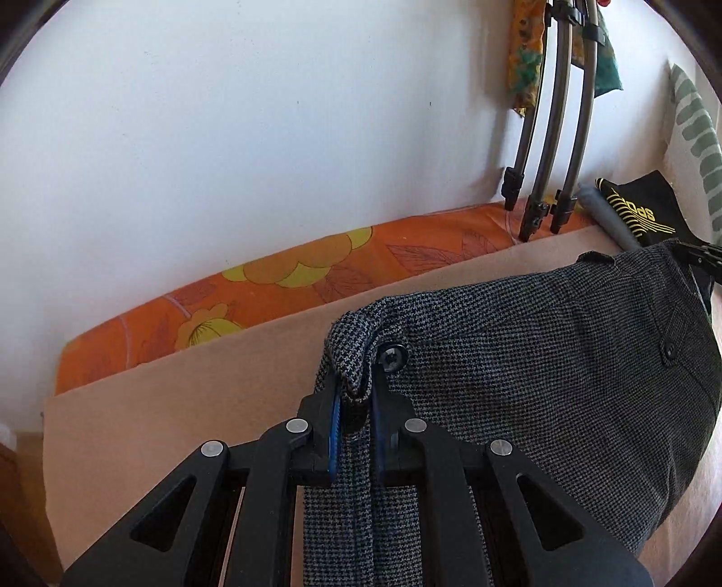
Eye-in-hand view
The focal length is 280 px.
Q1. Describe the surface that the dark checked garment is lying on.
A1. It is lying on a flat surface with a plain tan covering, next to a white wall.

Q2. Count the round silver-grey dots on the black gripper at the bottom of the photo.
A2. There are four round silver-grey dots on the gripper.

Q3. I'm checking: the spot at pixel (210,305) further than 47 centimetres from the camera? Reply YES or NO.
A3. NO

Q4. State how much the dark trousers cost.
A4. The photo doesn't show what the trousers cost, so I can't tell.

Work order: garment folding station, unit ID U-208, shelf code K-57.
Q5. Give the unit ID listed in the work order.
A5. The unit ID listed is U-208.

